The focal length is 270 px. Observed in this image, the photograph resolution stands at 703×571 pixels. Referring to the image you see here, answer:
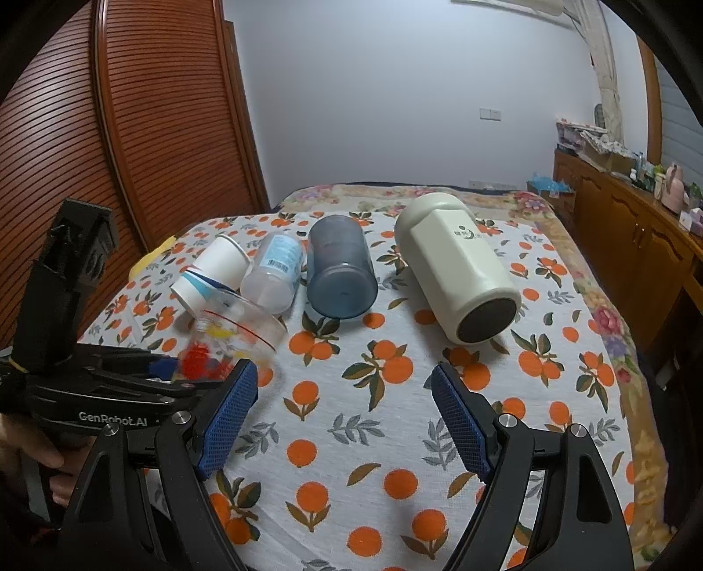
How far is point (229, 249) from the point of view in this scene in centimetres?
28.0

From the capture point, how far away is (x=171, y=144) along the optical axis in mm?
767

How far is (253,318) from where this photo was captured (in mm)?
168

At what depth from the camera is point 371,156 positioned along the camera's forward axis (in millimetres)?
2025

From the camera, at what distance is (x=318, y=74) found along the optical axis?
5.364ft

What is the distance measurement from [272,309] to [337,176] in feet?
7.235

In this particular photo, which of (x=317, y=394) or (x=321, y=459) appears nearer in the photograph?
(x=321, y=459)

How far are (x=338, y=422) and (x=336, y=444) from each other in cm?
1.8

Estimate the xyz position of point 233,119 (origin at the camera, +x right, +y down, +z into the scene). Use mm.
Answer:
(-553, -859, 1065)

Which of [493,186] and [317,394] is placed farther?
[493,186]

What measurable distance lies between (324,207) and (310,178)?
1.278m

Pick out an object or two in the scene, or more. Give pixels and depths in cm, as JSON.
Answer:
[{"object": "slatted wooden door", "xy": [154, 131], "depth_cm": 67.2}]

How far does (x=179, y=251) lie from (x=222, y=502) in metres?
0.444

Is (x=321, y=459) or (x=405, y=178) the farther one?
(x=405, y=178)

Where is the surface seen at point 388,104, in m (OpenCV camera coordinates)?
(0.344, -1.442, 1.705)

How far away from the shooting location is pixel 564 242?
2.537ft

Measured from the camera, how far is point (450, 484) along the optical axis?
13.0 centimetres

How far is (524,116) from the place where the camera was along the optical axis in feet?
4.643
